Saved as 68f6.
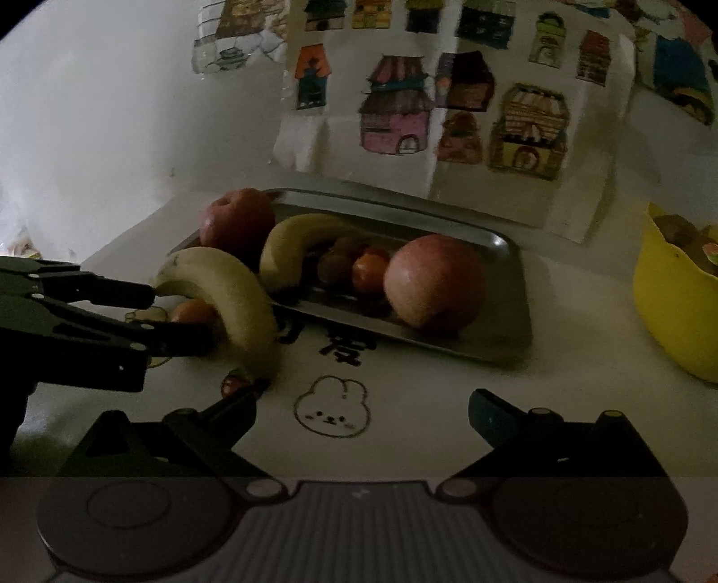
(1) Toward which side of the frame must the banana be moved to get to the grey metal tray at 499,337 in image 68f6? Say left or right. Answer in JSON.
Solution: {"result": "right"}
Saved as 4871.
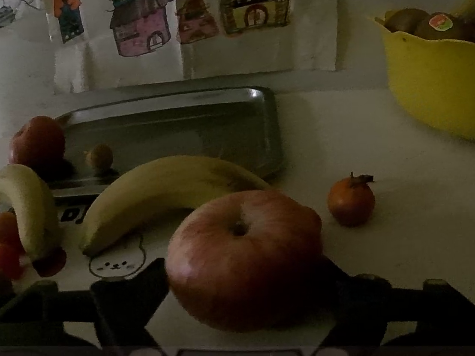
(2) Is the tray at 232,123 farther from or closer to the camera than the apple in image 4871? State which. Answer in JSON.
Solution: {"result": "farther"}
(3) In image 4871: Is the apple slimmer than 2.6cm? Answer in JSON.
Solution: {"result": false}
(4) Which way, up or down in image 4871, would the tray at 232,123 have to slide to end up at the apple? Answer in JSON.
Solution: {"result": "down"}
